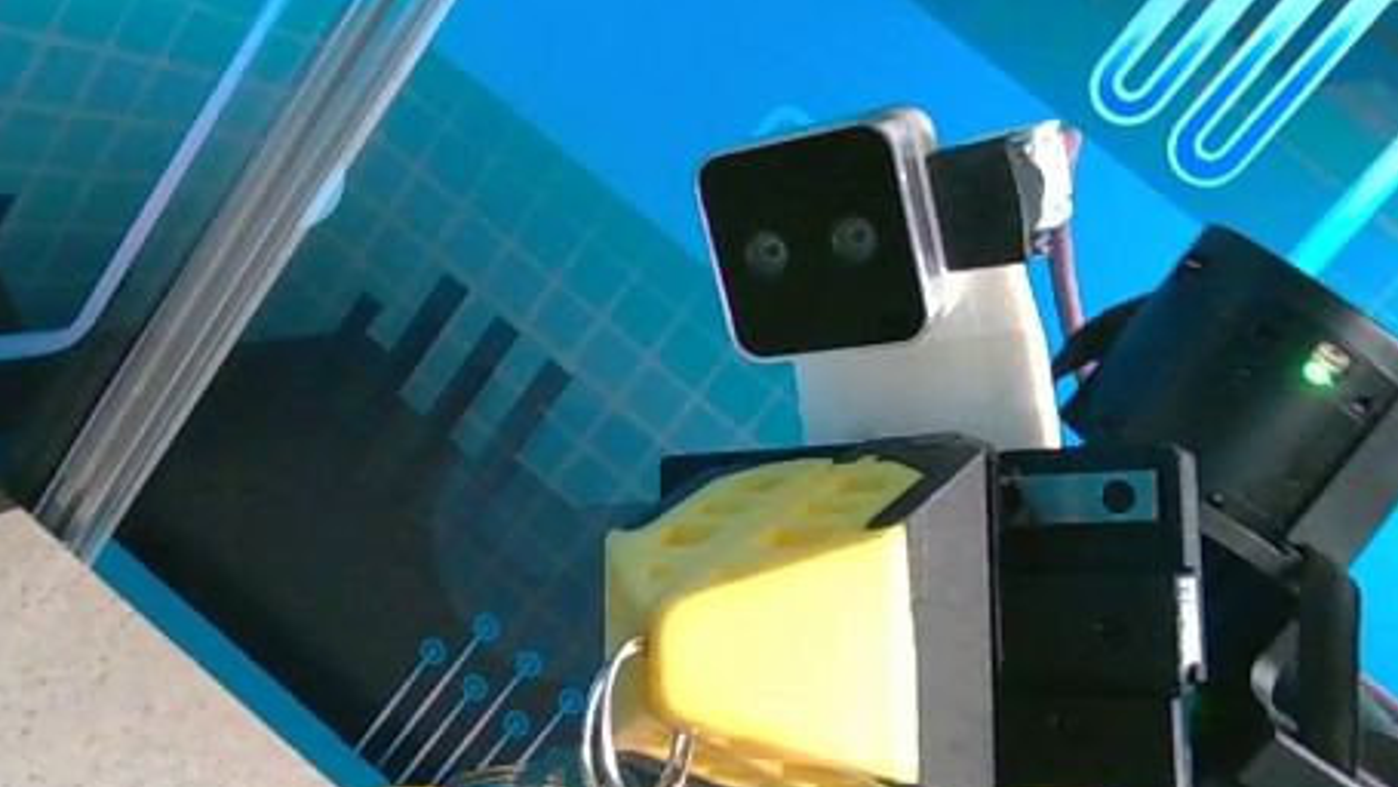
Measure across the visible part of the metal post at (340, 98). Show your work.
Physical size ≈ 4.9 cm
Edges: (304, 75), (377, 121)
Size in pixels = √((377 − 304)² + (121 − 75)²) = 86 px
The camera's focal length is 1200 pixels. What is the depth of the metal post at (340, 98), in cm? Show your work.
Depth = focal length × physical size ÷ size in pixels = 1200 × 4.9 ÷ 86 = 68.4 cm
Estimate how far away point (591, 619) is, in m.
0.767
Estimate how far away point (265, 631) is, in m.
0.824
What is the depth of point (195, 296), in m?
0.762
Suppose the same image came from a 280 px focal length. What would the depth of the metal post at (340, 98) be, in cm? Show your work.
Depth = focal length × physical size ÷ size in pixels = 280 × 4.9 ÷ 86 = 16.0 cm
